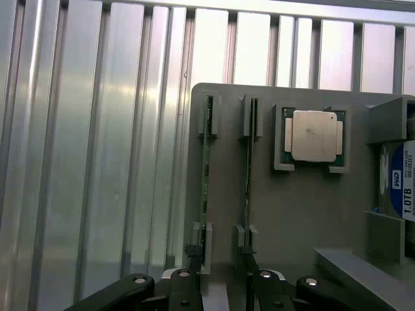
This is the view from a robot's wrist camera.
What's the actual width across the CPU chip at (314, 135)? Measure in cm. 5.0
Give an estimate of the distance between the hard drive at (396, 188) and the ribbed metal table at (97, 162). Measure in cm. 25.0
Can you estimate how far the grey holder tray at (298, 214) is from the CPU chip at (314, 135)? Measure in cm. 7.0
